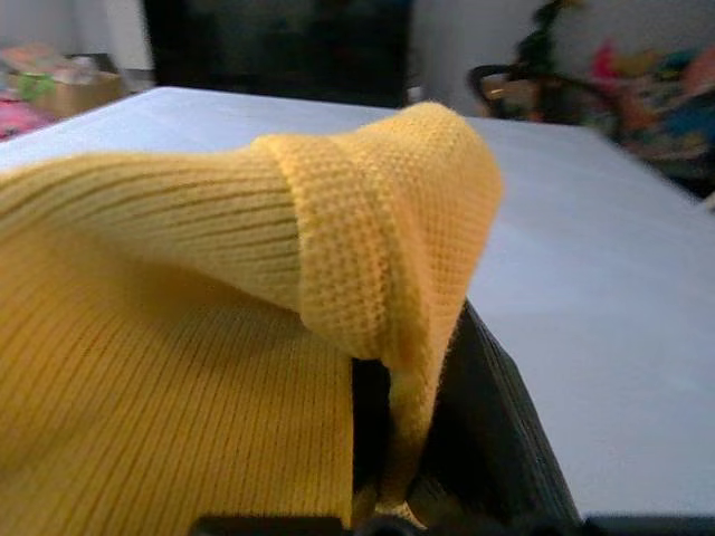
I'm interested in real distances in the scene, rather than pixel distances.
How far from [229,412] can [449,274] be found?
1.48 inches

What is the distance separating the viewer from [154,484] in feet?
0.194

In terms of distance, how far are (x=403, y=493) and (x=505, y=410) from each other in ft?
0.062

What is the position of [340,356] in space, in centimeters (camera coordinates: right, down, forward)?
(-0.3, 1.4, 6.7)

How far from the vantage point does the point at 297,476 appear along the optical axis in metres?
0.062

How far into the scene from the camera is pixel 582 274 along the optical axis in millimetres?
339

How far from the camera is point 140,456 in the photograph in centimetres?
6.1

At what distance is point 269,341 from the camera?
7.0 cm

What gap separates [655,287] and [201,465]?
14.04 inches

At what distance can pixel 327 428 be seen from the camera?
0.064 metres

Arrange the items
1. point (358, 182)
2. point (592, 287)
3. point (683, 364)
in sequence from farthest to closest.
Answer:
1. point (592, 287)
2. point (683, 364)
3. point (358, 182)

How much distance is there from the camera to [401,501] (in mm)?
64

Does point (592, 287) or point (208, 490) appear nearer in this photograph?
point (208, 490)

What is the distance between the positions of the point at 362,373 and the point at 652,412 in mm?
220

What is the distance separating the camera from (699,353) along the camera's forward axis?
263mm

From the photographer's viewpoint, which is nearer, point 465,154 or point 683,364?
point 465,154

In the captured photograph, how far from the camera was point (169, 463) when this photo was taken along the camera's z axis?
6.1cm

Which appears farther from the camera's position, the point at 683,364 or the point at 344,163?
the point at 683,364

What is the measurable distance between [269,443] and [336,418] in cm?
1.0

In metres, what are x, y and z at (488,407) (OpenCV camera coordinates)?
(0.018, 0.020, 0.061)

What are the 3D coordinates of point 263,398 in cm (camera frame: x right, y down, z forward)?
(-1.4, 2.0, 6.8)

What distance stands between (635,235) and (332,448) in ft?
1.422

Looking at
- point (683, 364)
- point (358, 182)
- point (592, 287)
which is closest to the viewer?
point (358, 182)
